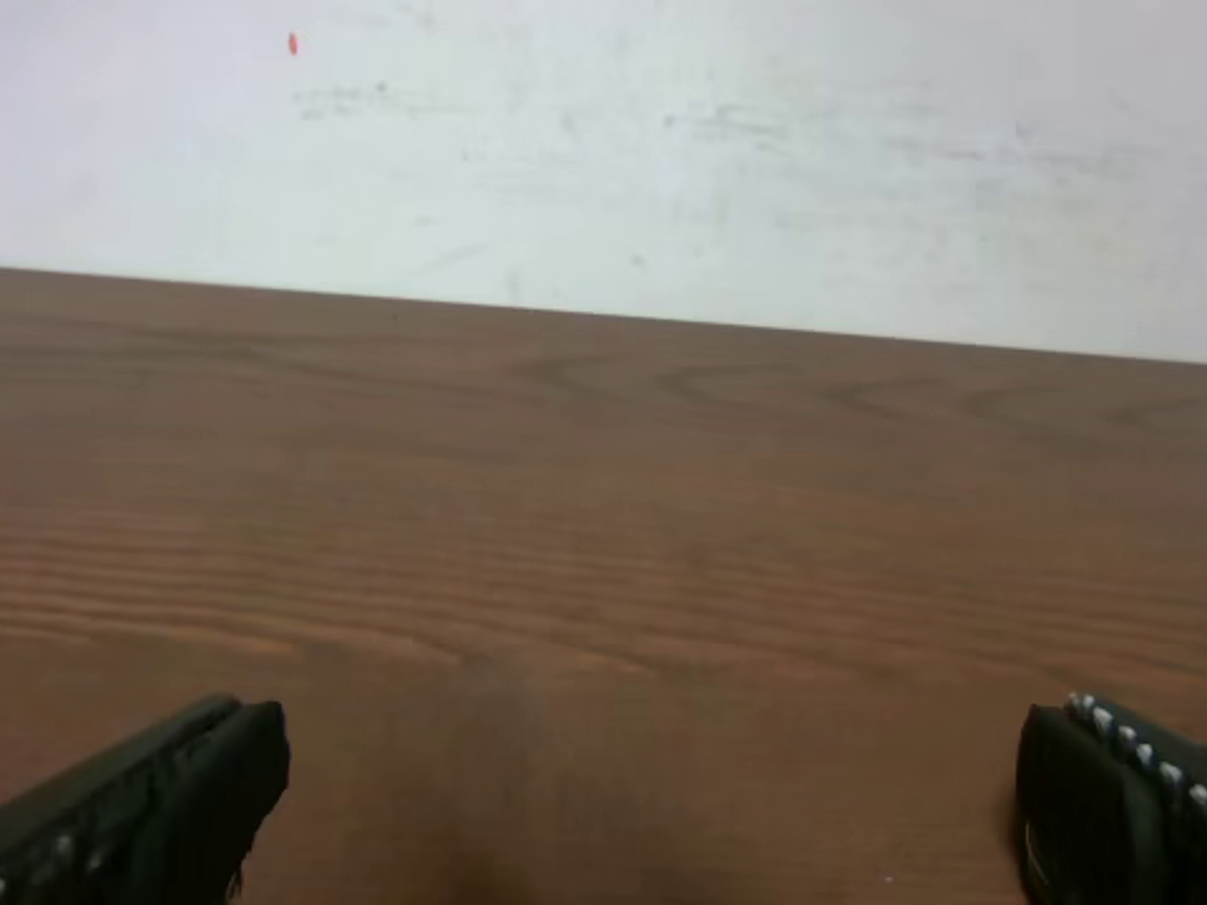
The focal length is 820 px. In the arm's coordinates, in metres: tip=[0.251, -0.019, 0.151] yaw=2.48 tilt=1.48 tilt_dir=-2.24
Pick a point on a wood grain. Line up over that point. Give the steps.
Wood grain: pixel (657, 581)
Going straight down, the gripper lands: below the image
Offset right in the image ≈ 0.015 m
Offset up in the image ≈ 0.220 m
Image right, in the arm's axes = (cos(yaw), sin(yaw)) = (cos(2.48), sin(2.48)) = (-0.789, 0.614)
Image up, in the arm's axes = (-sin(yaw), cos(yaw)) = (-0.614, -0.789)
Move = offset right · image right + offset up · image up = 0.015 · (-0.789, 0.614) + 0.220 · (-0.614, -0.789) = (-0.147, -0.164) m
New position = tip + move = (0.251, -0.019) + (-0.147, -0.164) = (0.104, -0.183) m
Distance to move = √((-0.147)² + (-0.164)²) = 0.220 m
Already lined up (within 0.02 m)? 0.220 ≥ 0.02, so no
